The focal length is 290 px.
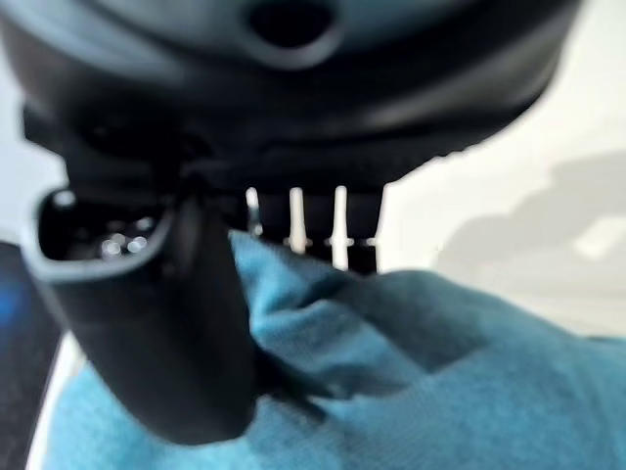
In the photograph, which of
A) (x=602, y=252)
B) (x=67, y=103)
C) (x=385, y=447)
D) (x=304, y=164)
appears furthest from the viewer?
(x=602, y=252)

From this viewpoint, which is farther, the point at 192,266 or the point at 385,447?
the point at 385,447

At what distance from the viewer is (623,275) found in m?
0.217

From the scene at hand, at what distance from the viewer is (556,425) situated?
0.099 meters

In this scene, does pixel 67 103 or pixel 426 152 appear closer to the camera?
pixel 67 103

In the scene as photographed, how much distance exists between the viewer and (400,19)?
0.139 feet

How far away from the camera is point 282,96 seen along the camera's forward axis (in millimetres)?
50

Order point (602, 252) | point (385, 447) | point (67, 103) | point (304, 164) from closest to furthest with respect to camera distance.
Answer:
1. point (67, 103)
2. point (304, 164)
3. point (385, 447)
4. point (602, 252)

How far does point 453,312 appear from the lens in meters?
0.120

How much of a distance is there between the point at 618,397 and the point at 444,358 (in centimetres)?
5.9

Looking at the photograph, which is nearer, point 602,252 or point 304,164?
point 304,164

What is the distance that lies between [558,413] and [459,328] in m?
0.039

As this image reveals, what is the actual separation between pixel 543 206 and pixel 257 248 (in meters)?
0.281

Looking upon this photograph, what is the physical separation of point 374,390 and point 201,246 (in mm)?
79

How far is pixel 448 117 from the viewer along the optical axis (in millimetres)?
61

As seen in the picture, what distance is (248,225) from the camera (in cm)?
13.0

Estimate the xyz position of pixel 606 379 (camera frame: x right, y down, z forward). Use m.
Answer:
(0.108, 0.049, 0.106)

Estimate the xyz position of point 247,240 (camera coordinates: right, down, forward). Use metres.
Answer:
(-0.027, -0.002, 0.126)

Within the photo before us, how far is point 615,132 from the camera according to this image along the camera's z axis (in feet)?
0.781

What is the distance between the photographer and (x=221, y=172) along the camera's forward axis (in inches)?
2.68

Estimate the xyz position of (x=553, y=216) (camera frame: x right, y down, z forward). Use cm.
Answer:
(21.6, -2.6, 26.5)

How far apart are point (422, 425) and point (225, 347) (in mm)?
73

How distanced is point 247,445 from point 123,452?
0.045 meters
